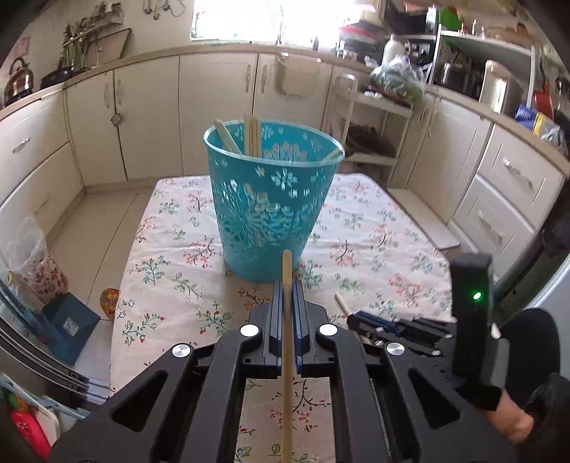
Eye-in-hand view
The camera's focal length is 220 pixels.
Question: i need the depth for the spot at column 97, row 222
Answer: 86.1 cm or so.

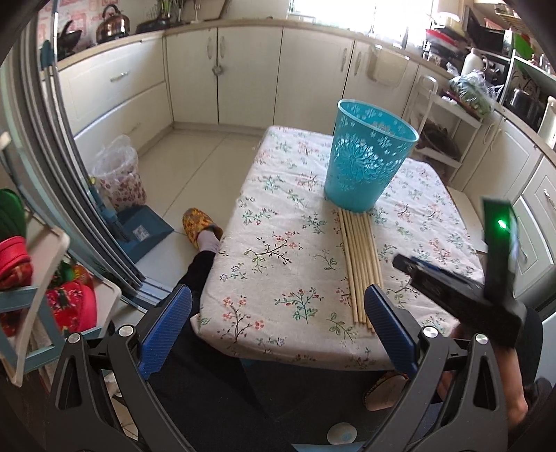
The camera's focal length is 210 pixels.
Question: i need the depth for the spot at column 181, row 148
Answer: 121.2 cm or so.

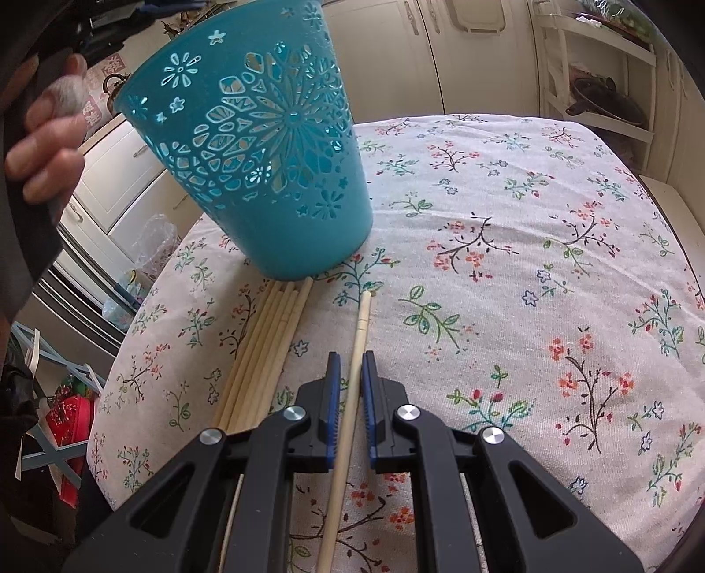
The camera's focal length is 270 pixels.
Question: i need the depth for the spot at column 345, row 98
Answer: 12.3 cm or so.

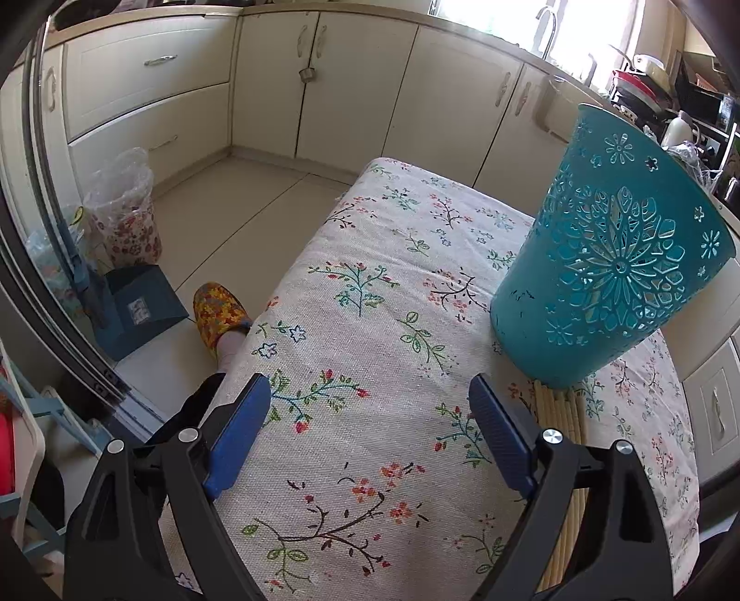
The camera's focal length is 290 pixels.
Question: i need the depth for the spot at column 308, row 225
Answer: 94.2 cm or so.

